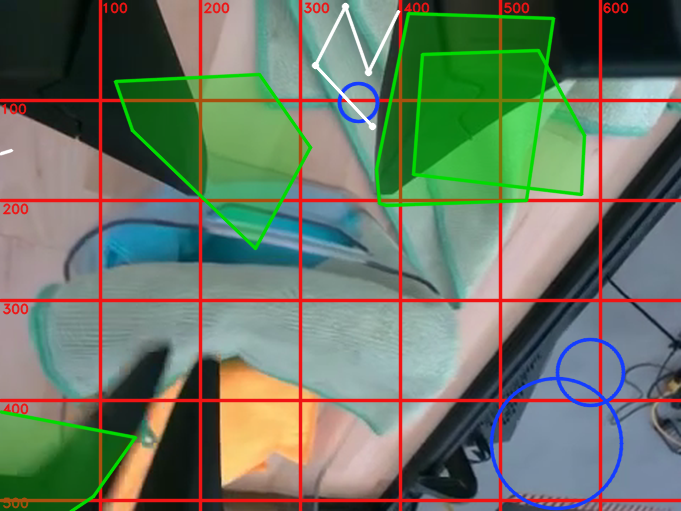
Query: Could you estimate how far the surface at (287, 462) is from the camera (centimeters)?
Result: 43.3 centimeters.
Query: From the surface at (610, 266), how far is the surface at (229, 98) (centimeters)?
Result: 30.5 centimeters.
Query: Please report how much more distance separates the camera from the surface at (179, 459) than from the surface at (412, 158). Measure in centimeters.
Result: 5.9 centimeters.
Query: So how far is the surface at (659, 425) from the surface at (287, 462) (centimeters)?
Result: 248.6 centimeters.
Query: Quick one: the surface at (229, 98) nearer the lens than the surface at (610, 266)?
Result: Yes.
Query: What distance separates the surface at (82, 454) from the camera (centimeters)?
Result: 12.1 centimeters.
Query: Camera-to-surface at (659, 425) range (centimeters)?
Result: 223.7 centimeters.
